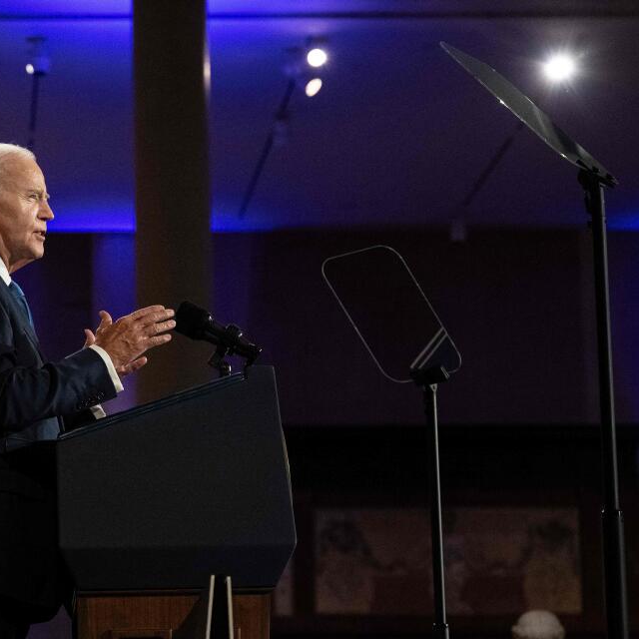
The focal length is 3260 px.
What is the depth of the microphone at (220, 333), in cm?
575.0
